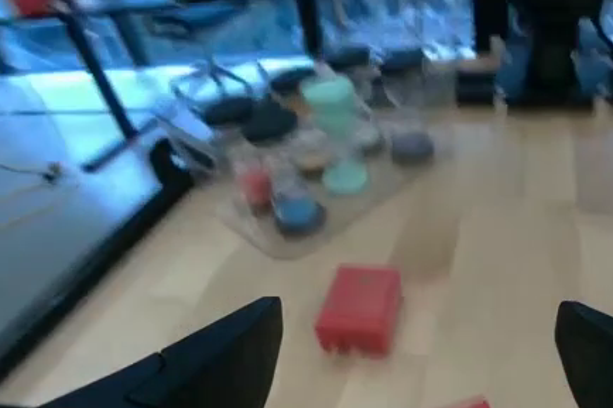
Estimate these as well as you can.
Horizontally, the red block at (359,314) is offset from the gripper to the left.
For the fingertips to be even with the red block at (359,314), the arm must advance 16 cm.
